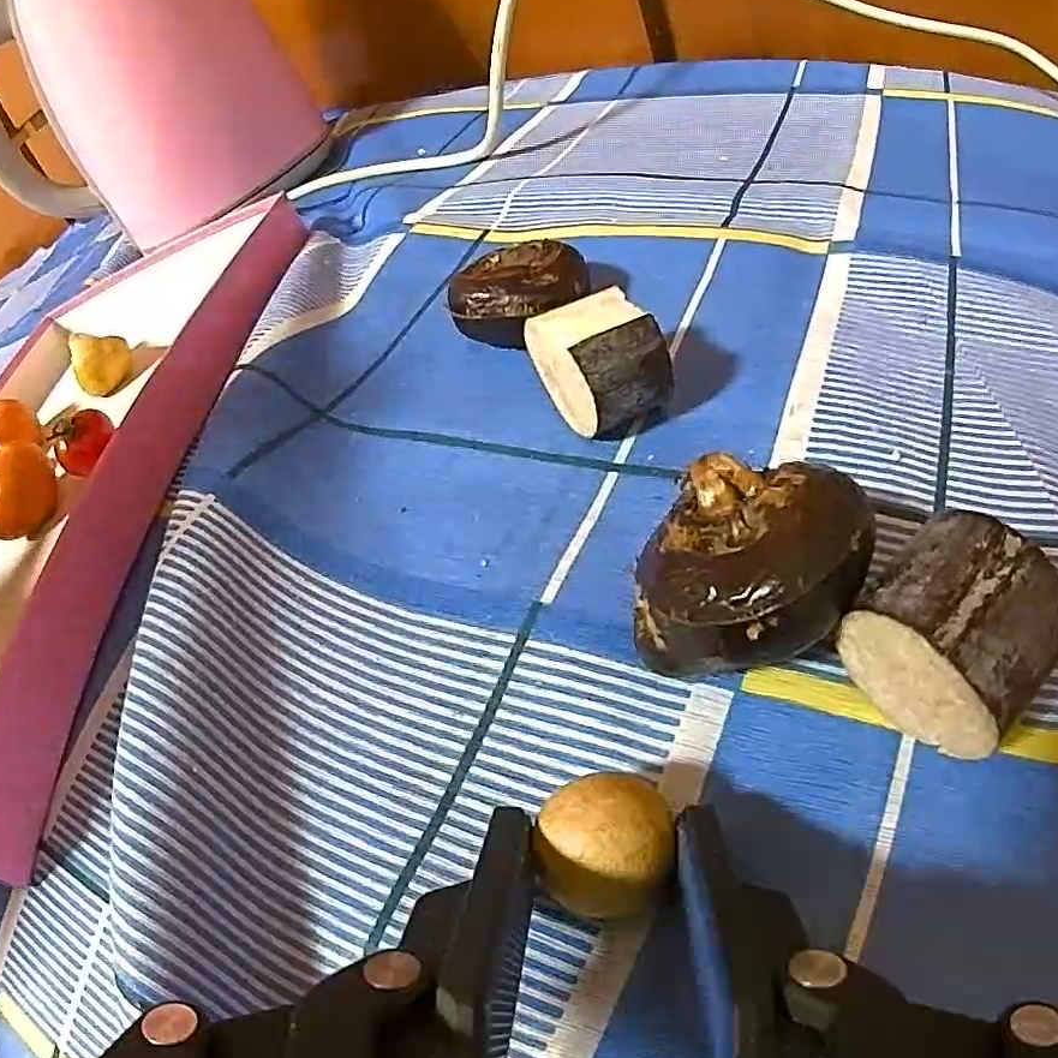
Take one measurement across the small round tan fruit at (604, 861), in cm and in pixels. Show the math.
Physical span ≈ 2.4 cm
Edge pixels: (604, 773), (604, 922)
Span in the image = 922 - 773 = 149 px
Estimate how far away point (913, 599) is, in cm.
10.5
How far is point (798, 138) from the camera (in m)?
0.256
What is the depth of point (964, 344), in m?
0.176
